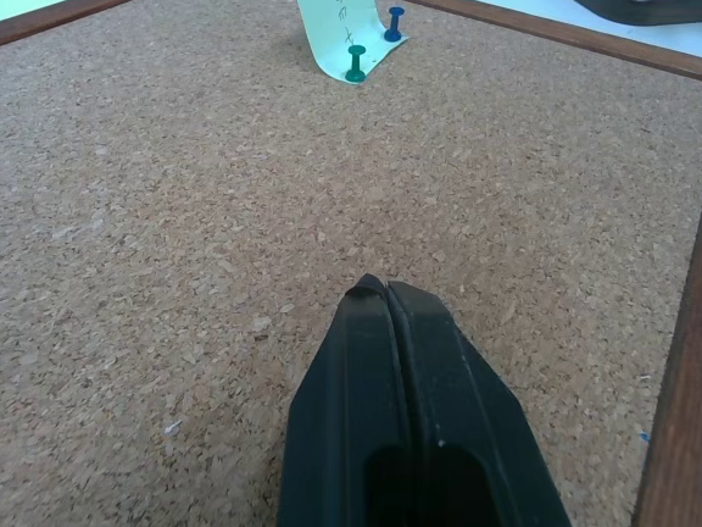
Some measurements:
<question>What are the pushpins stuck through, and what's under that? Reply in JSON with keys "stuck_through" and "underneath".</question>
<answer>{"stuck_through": "a pale green piece of paper", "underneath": "cork board"}</answer>
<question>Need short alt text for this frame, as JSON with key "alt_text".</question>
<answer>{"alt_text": "Wrist camera view of a gripper over a framed board with a pinned note at the far side"}</answer>
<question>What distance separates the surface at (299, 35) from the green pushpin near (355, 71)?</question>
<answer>4.5cm</answer>
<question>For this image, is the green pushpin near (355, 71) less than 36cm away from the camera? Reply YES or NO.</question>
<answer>YES</answer>
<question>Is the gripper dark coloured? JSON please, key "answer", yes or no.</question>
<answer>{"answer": "yes"}</answer>
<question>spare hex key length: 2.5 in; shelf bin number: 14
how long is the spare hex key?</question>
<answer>2.5 in</answer>
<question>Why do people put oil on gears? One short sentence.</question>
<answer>Oil cuts friction and wear between the gear teeth.</answer>
